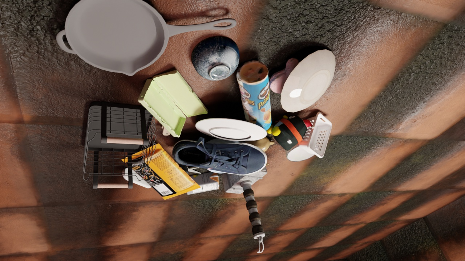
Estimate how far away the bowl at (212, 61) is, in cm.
77.0
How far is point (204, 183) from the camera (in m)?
1.236
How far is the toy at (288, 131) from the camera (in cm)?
104.1
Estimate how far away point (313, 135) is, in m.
1.042
